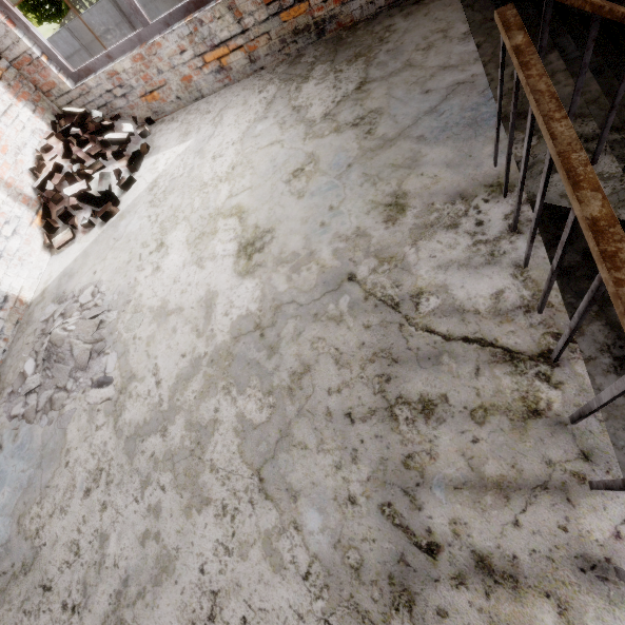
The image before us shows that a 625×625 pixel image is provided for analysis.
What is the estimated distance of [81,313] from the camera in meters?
3.17

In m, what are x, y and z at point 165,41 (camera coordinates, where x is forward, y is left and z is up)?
(3.63, 1.58, 2.92)

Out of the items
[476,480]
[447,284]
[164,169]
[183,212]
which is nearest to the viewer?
[476,480]

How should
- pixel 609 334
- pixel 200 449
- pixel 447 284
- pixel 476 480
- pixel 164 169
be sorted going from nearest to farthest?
pixel 476 480, pixel 447 284, pixel 200 449, pixel 164 169, pixel 609 334

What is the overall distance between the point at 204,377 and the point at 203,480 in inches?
24.7

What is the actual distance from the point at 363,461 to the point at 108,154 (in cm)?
458

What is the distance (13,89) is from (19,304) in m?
2.51

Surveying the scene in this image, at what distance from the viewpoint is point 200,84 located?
13.2 feet

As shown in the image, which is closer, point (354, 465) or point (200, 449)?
point (354, 465)

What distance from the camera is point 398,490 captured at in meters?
1.55

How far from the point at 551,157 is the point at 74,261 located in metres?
4.26

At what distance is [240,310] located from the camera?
2.40 m

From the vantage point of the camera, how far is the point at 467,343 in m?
1.70

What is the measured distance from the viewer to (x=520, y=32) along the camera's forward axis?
1338 millimetres

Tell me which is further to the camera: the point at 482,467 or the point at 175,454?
the point at 175,454

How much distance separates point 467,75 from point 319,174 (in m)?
1.29

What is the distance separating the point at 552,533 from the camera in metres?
1.29

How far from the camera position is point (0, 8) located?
3.49m

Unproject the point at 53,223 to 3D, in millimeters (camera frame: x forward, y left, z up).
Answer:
(3843, 2976, 1015)

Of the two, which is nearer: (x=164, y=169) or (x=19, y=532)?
(x=19, y=532)

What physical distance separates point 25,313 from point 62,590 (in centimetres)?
281

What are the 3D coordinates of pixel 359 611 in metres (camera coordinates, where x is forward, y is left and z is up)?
(1.41, -0.20, -1.25)

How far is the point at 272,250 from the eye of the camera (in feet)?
8.33
